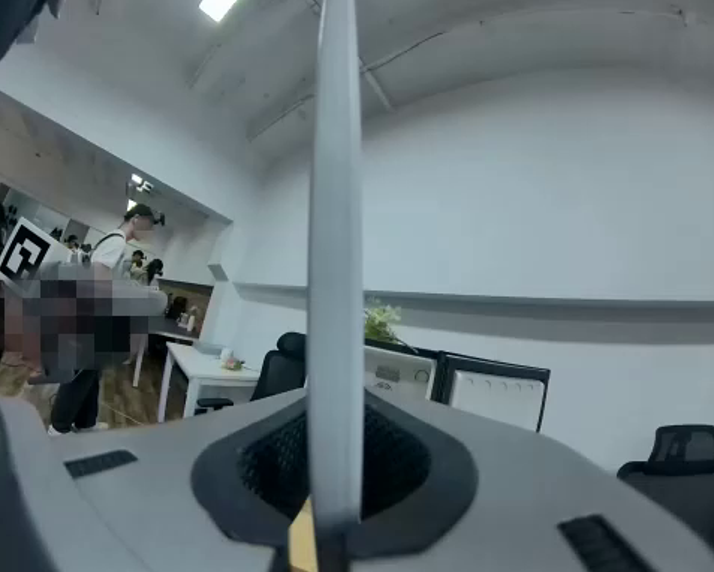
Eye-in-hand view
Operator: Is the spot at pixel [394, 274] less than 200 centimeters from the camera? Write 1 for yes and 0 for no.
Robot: 1
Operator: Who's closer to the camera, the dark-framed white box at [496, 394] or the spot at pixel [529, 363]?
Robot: The dark-framed white box at [496, 394] sits closer.
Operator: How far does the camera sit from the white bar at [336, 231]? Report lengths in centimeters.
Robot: I'd say 7.2 centimeters.
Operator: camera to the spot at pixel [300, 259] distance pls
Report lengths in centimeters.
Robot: 163.2 centimeters or so.
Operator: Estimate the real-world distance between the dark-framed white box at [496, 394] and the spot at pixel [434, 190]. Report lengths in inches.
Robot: 42.9 inches
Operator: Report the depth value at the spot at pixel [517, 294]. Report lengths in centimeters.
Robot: Roughly 84.8 centimeters from the viewpoint.
